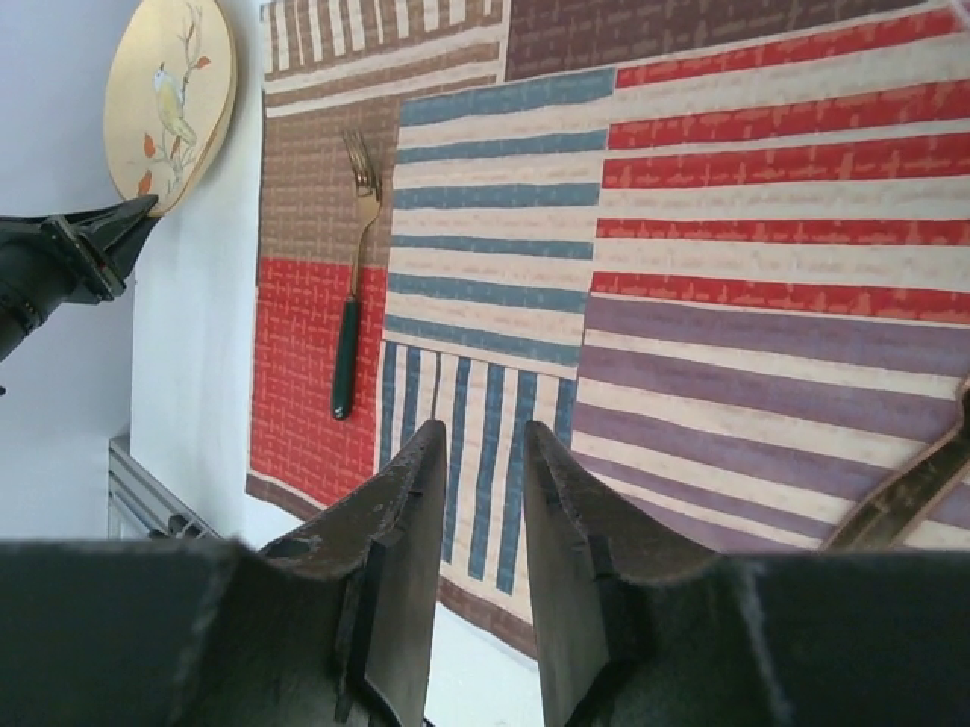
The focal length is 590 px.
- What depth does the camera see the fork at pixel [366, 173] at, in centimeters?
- ~38.7 centimetres.
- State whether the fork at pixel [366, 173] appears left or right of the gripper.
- Left.
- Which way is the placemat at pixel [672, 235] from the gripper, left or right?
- Right.
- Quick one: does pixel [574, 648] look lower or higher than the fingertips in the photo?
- Lower.
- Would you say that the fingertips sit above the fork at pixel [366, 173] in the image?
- No.
